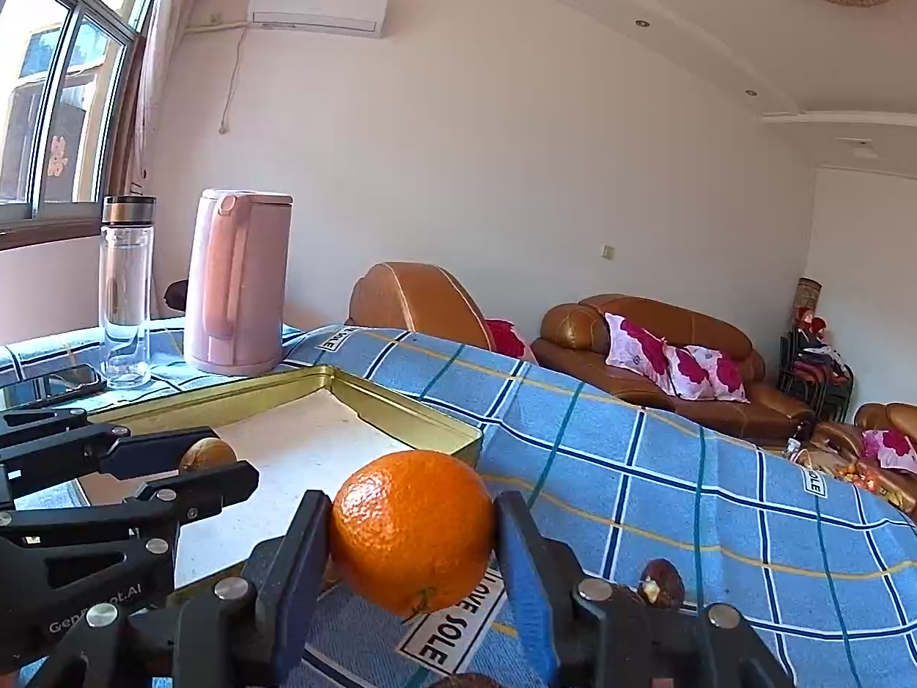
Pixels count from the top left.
In this picture, how far from the camera is the orange? Give it in cm.
Answer:
9.8
In this picture, how far from the camera is the blue checked cloth? Give it in cm.
Answer:
30.9
Ignore everything else; how wide is the orange? Give it in cm.
Answer:
3.9
